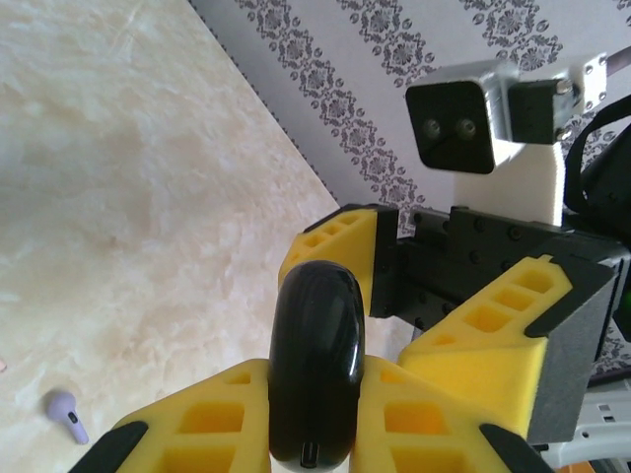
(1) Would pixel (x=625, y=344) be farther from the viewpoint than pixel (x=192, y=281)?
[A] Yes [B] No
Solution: A
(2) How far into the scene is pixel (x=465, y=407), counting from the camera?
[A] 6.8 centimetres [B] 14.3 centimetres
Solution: A
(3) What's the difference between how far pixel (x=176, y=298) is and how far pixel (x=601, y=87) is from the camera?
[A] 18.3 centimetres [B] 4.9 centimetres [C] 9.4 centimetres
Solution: A
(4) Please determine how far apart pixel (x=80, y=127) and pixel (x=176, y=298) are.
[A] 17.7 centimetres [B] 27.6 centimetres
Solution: A
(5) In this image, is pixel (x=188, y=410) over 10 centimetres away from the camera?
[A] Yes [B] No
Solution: B
